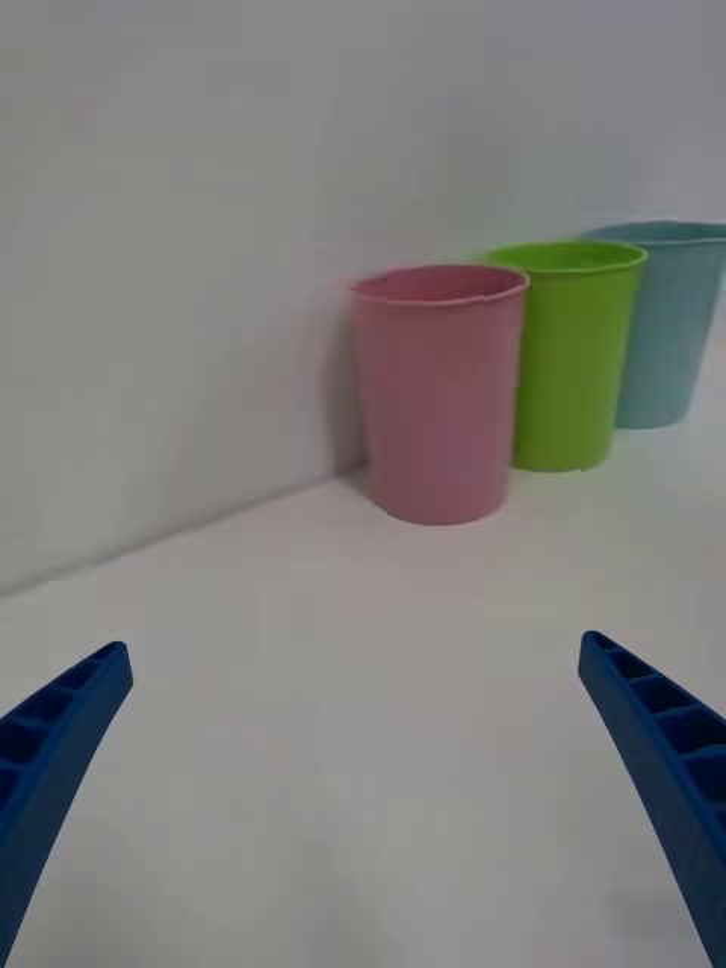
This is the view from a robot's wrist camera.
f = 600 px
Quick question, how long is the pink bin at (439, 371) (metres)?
Roughly 0.268 m.
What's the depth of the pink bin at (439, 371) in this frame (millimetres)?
I'd say 515 mm.
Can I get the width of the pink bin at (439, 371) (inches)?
About 5.7 in, judging by the image.
